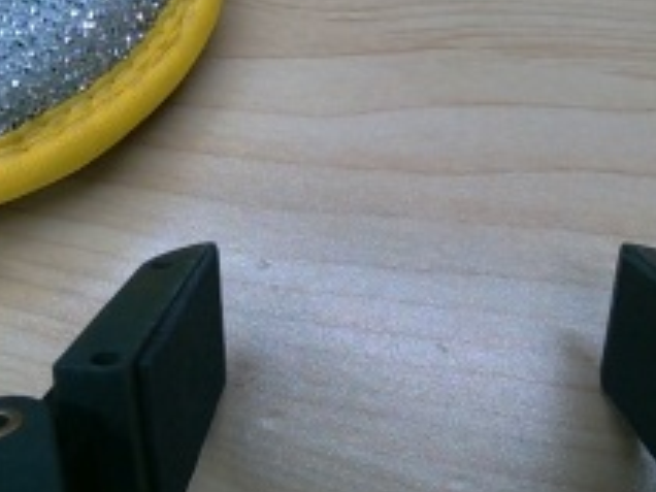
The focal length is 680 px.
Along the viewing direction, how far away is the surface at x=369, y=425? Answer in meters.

0.104 m

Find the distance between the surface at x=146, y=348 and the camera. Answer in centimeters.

6.9 cm

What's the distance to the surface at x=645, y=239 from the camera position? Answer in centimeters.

11.9 cm

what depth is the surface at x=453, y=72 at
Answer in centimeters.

14.0 cm

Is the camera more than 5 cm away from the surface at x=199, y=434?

yep

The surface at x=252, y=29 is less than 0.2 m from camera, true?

yep

